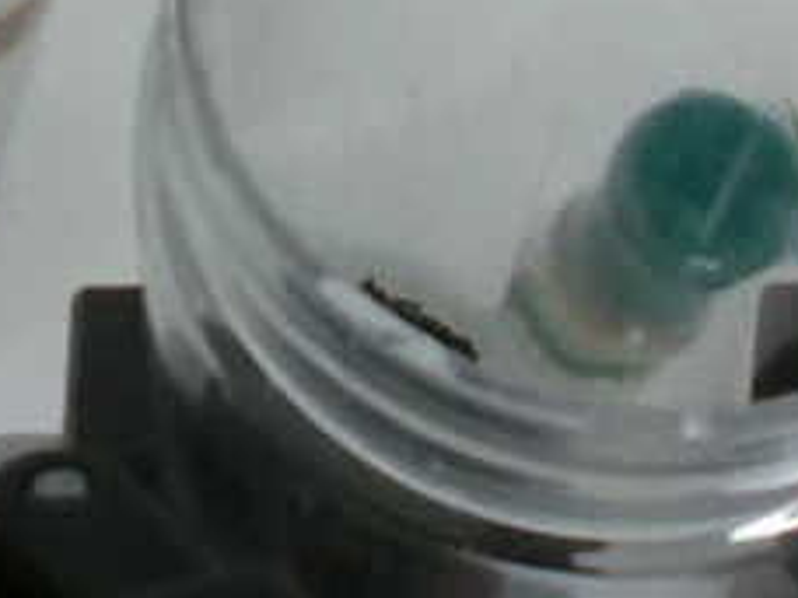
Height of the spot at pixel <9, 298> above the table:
0 mm
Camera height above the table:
410 mm
